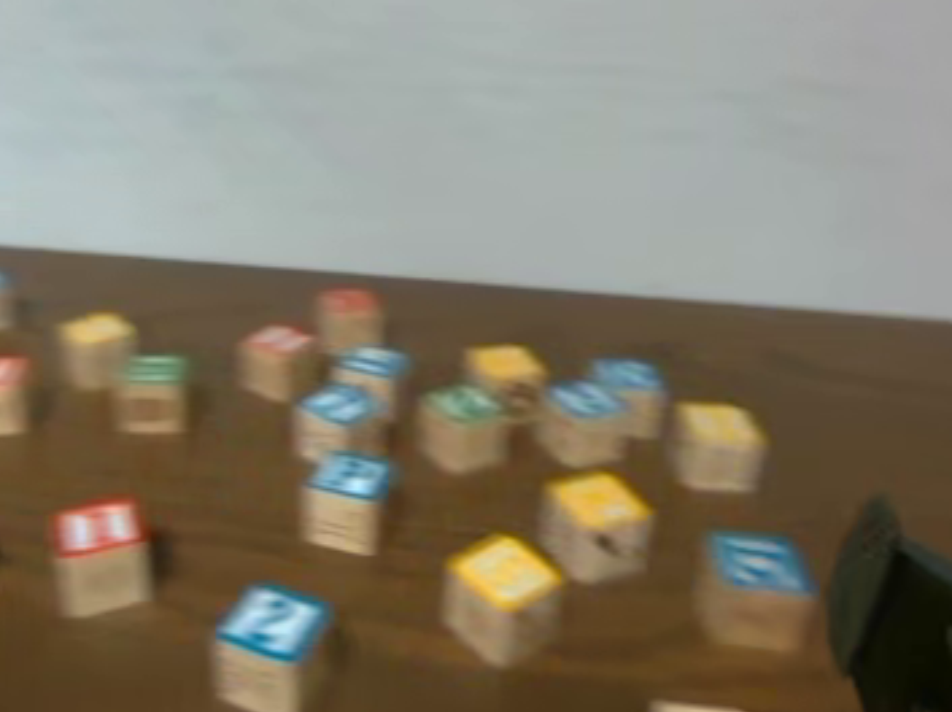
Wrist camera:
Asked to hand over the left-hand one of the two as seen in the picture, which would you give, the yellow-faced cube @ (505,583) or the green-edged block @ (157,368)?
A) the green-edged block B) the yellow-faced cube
A)

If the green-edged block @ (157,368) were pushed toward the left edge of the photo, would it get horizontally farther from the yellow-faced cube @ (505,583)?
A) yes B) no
A)

